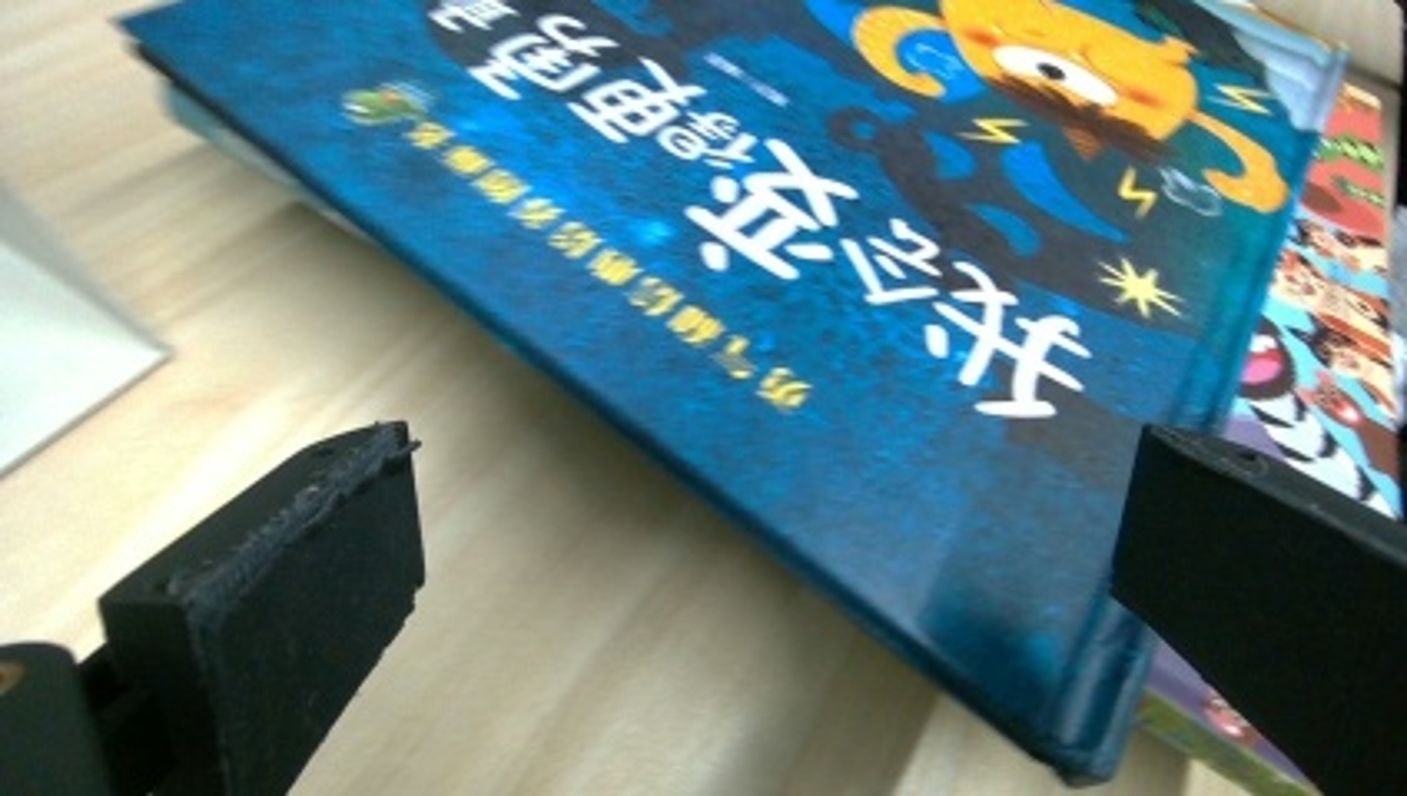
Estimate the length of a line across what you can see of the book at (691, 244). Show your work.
Real span ≈ 21.6 cm
Opposite edges: (165, 76), (1224, 415)
Span in pixels = √((1224 − 165)² + (415 − 76)²) = 1112 px
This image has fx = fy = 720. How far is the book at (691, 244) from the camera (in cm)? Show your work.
Distance = focal length × real span / span in pixels = 720 × 21.6 / 1112 = 14.0 cm
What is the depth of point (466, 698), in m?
0.13
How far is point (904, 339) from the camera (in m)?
0.13
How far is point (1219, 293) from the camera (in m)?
0.16
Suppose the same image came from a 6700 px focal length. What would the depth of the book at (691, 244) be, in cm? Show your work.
Distance = focal length × real span / span in pixels = 6700 × 21.6 / 1112 = 130.1 cm
